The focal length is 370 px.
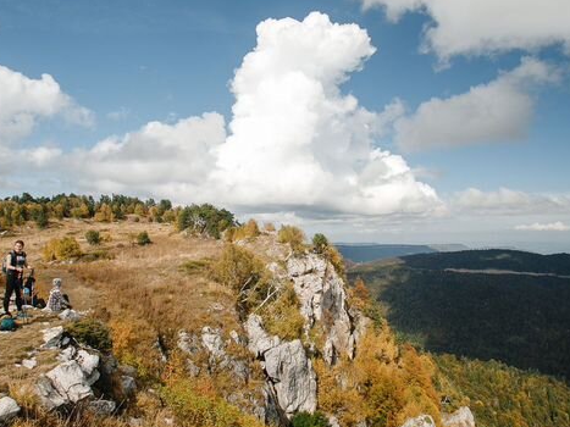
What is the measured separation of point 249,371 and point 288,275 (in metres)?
18.9

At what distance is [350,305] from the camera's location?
5481 cm

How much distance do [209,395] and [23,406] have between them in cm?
1076

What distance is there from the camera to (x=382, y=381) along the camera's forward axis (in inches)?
1632

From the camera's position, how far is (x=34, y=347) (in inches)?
488

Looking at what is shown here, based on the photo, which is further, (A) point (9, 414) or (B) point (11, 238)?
(B) point (11, 238)

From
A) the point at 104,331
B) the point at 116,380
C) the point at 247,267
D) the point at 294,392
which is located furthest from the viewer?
the point at 247,267

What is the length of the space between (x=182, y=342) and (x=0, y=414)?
50.4 ft

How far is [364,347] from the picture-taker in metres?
47.8

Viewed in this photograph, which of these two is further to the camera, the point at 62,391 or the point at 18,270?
the point at 18,270

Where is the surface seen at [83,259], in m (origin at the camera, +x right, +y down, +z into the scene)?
(-22.16, 5.18, 41.21)

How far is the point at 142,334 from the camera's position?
2024 centimetres

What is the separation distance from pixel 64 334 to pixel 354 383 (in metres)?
31.7

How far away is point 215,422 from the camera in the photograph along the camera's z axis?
12.4 metres

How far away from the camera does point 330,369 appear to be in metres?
36.4

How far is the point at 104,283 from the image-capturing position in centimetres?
2642

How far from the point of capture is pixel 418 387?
166 ft

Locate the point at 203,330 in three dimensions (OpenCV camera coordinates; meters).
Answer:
(-5.45, 7.87, 25.02)

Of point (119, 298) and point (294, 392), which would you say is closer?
point (119, 298)

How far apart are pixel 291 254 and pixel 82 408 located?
126 ft

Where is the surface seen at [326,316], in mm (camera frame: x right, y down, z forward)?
(4841, 12149, 43608)

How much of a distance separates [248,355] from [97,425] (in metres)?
19.1

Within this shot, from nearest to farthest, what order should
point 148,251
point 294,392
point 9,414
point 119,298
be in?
1. point 9,414
2. point 119,298
3. point 294,392
4. point 148,251
